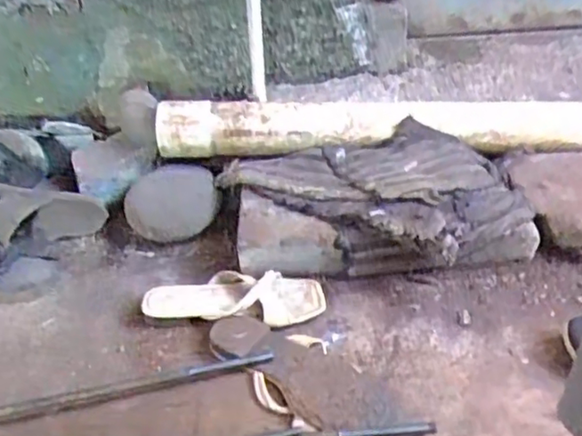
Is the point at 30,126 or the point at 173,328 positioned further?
the point at 30,126

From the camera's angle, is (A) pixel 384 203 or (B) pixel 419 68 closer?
(A) pixel 384 203

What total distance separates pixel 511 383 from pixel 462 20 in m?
0.802

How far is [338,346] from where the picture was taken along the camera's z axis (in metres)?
0.795

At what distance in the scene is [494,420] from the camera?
0.689 m

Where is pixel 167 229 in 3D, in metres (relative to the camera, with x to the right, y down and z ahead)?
(-0.199, 0.018, 1.010)

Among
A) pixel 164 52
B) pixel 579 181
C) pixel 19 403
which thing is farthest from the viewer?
pixel 164 52

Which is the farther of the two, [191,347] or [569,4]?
[569,4]

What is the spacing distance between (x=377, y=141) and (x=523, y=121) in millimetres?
240

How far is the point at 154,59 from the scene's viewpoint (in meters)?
1.162

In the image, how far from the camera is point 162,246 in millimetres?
1008

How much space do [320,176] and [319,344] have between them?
29.7cm

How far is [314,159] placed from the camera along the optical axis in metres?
1.006

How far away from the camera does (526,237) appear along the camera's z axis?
2.867 feet

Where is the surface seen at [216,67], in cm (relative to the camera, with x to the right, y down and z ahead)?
(-14.1, -28.7, 118.6)

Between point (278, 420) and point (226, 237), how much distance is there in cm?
37.0

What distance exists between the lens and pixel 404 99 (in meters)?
1.083

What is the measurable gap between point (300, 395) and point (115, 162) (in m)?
0.572

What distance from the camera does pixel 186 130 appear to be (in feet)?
3.467

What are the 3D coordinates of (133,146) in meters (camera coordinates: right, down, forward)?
(-0.278, -0.127, 1.105)

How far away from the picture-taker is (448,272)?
2.892 feet

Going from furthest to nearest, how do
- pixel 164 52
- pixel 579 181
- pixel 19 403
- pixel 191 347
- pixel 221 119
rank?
pixel 164 52
pixel 221 119
pixel 579 181
pixel 191 347
pixel 19 403

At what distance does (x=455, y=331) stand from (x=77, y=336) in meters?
0.510
